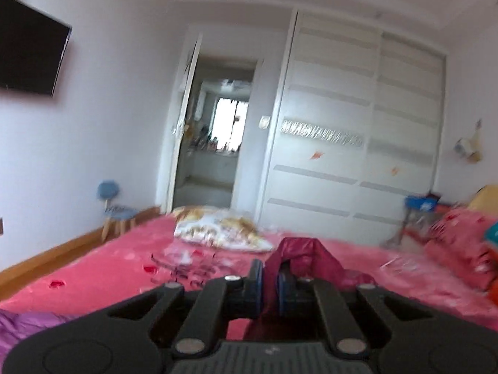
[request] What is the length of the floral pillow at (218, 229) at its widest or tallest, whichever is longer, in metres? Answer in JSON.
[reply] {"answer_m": 0.31}
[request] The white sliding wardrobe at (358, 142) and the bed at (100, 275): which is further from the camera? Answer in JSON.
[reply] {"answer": "white sliding wardrobe"}
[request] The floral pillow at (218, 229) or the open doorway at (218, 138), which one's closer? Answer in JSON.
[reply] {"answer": "floral pillow"}
